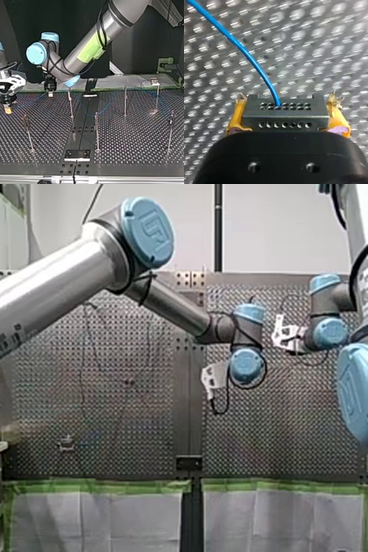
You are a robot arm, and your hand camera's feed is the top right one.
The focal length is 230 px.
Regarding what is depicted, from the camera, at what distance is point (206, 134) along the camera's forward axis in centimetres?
30.8

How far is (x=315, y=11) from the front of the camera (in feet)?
0.73

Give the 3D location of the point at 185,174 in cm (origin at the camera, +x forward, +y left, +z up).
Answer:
(34.9, 13.5, -12.3)

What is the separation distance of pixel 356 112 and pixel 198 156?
22.0 cm

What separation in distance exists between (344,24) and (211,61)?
0.14 meters

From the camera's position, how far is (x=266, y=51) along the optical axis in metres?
0.24

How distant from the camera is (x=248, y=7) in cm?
22.8

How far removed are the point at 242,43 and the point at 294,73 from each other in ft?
0.21

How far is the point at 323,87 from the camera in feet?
0.84

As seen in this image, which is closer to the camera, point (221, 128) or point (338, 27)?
point (338, 27)

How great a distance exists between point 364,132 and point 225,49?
0.621 ft

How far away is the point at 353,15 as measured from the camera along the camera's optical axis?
0.22 metres

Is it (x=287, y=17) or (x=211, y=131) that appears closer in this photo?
(x=287, y=17)

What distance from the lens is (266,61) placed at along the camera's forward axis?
0.25 metres

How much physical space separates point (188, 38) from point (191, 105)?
0.08 meters

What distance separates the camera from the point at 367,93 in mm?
252

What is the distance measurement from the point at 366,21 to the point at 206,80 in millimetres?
181

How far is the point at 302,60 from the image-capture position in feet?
0.80

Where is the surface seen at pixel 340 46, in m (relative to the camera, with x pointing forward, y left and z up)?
(0.233, -0.065, 0.046)

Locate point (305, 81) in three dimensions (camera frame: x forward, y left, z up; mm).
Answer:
(256, -33, 12)
